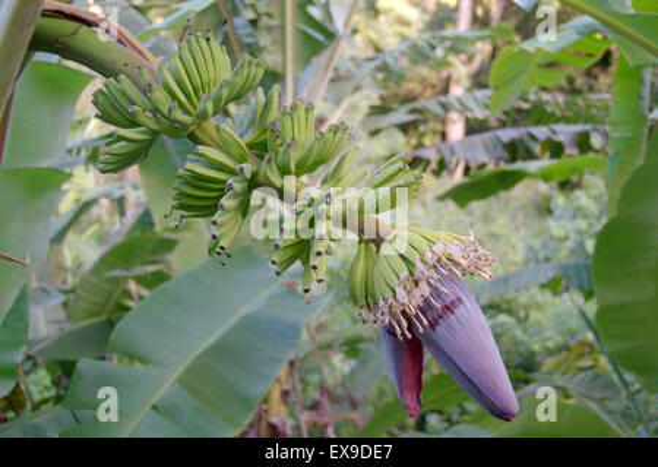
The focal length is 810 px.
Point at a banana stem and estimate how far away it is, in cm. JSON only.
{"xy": [88, 49], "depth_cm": 132.2}
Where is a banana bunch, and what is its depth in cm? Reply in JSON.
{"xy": [174, 98], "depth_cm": 141.7}
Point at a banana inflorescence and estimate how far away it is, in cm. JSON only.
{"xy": [410, 274], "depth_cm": 128.8}
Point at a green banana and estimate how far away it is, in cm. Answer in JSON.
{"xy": [217, 158], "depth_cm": 135.1}
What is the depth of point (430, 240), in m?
1.314
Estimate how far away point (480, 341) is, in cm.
123.8
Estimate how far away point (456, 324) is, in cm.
124.7
